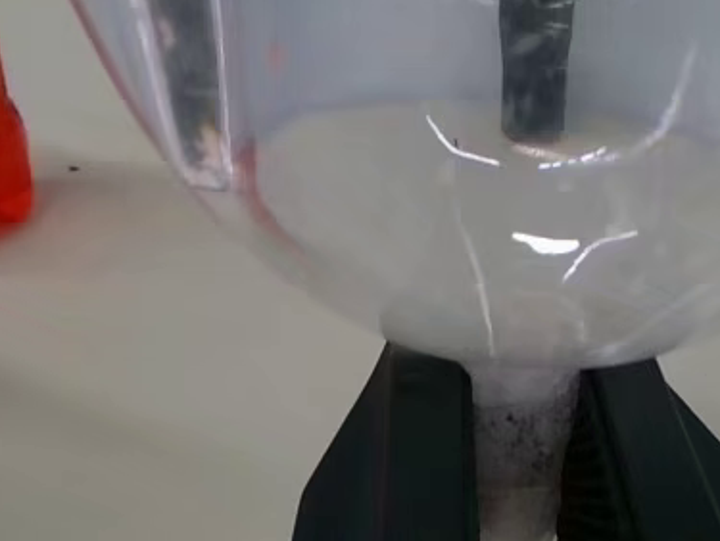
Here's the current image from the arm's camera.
### Point [62, 233] — depth, in centimetres?
Somewhere near 27.8 cm.

### Depth to point [646, 444], please. In centimetres, please.
Its depth is about 6.4 cm.

### How far does point [41, 185] lie from the point of view of this shot, in centimetres?
Point [41, 185] sits about 30.5 cm away.

### Which one's nearer, point [605, 85] or point [580, 463]?
Point [580, 463] is closer to the camera.

### In this picture, how far from the camera is point [369, 436], in centimetres?
That's 6.6 cm.

